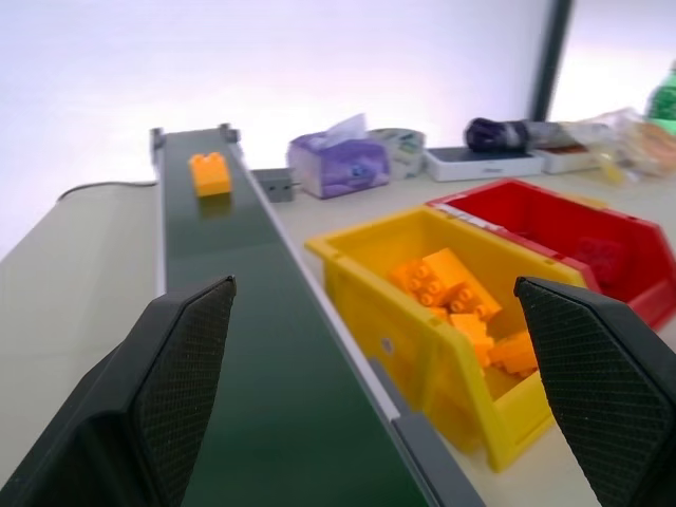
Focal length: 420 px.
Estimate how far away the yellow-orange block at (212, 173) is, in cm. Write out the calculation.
True size ≈ 3.3 cm
Opposite edges: (192, 177), (227, 171)
Apparent size = sqrt((227 - 192)^2 + (177 - 171)^2) = 36 px
Depth = focal length * true size / apparent size = 420 * 3.3 / 36 = 38.5 cm
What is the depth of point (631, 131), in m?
0.656
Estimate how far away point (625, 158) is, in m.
0.635
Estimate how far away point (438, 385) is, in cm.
21.9
